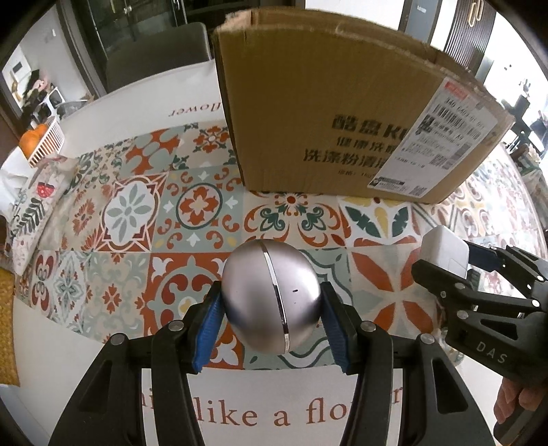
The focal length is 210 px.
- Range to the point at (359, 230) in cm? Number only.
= 19.1
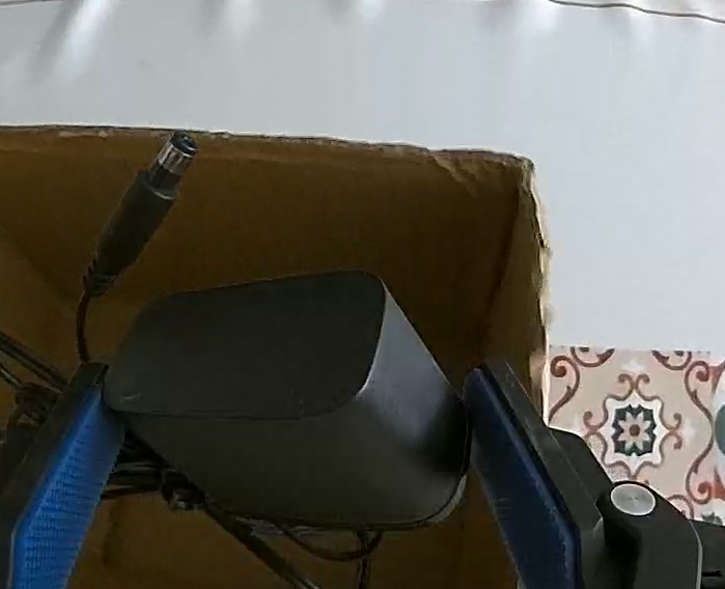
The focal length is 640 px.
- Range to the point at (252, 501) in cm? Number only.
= 11.1
